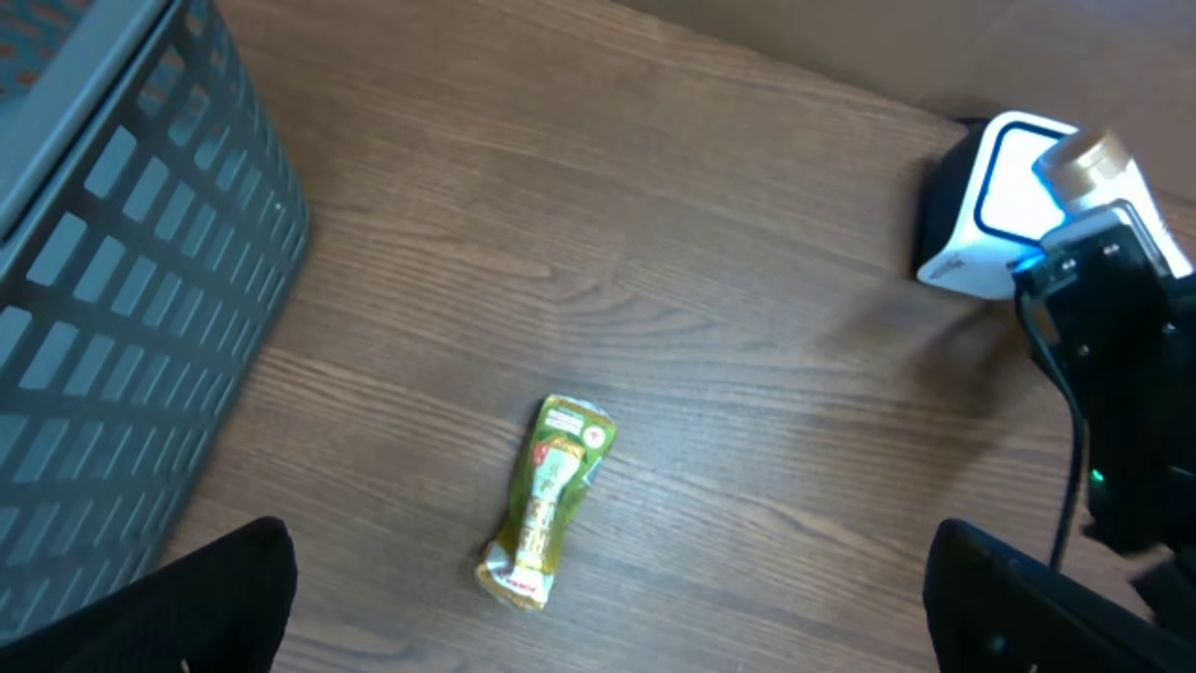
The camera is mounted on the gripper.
### Please work out how wide the green packet at pixel (570, 440) is. Answer in a sentence.
Side to side, the width of the green packet at pixel (570, 440) is about 4.6 centimetres.

### What depth does the camera see the grey slatted basket at pixel (156, 230) at? Answer in a sentence.
Measured from the camera, the grey slatted basket at pixel (156, 230) is 25.6 centimetres away.

### how long is the thing, the green packet at pixel (570, 440)
Answer in a sentence.
The span of the green packet at pixel (570, 440) along its longest direction is 13.6 centimetres.

